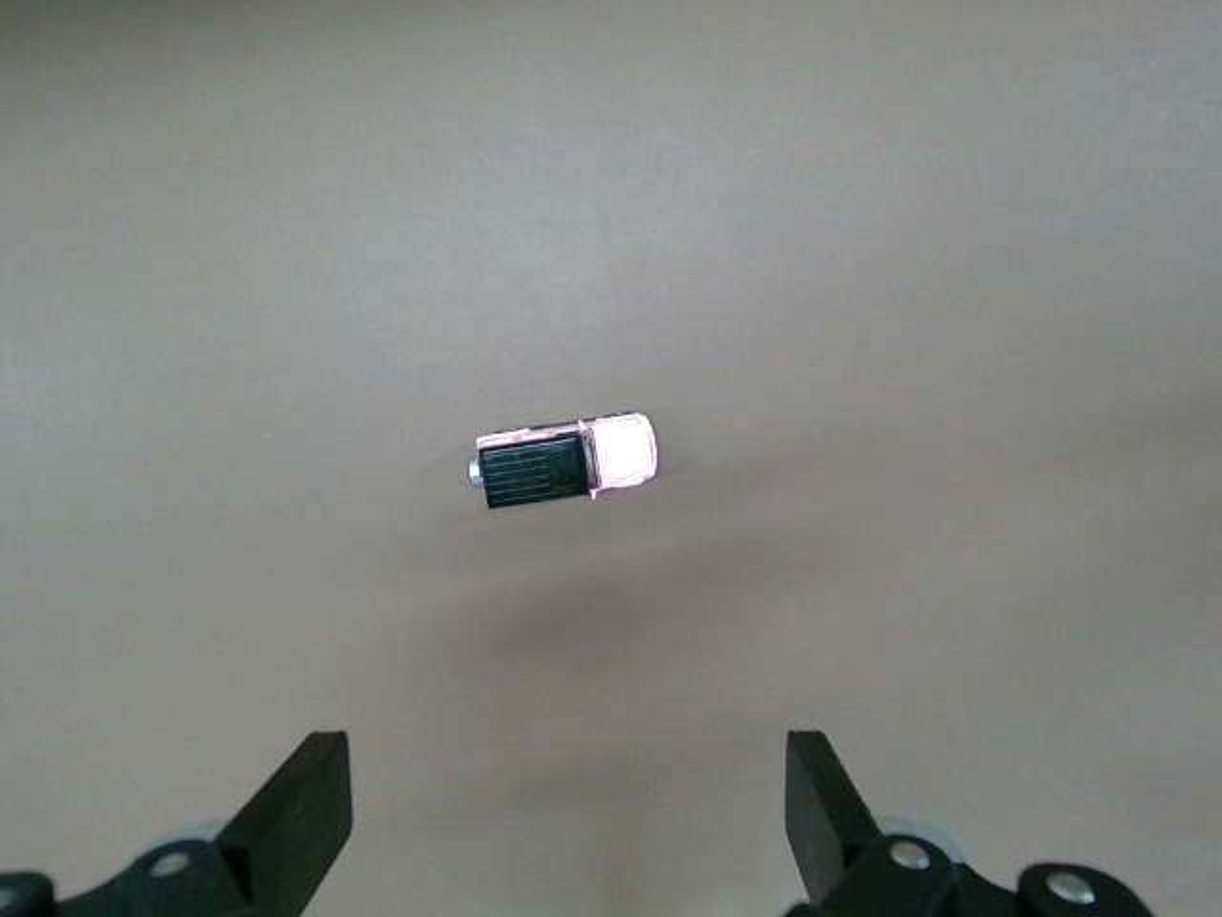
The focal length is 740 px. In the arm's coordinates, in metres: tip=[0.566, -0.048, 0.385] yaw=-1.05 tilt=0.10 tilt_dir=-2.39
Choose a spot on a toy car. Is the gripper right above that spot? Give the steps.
Toy car: pixel (568, 463)
Going straight down, the gripper lands at: (590, 463)
Gap right in the picture ≈ -0.016 m
Gap up in the picture ≈ 0.001 m
Picture right, in the arm's axes = (cos(yaw), sin(yaw)) = (cos(-1.05), sin(-1.05)) = (0.498, -0.867)
Picture up, in the arm's axes = (-sin(yaw), cos(yaw)) = (0.867, 0.498)
Move = gap right × picture right + gap up × picture up = -0.016 × (0.498, -0.867) + 0.001 × (0.867, 0.498) = (-0.007, 0.014) m
Target = tip + move = (0.566, -0.048) + (-0.007, 0.014) = (0.559, -0.034) m
Length of the move = √((-0.007)² + 0.014²) = 0.016 m
Lined up (within 0.02 m)? 0.016 < 0.02, so yes
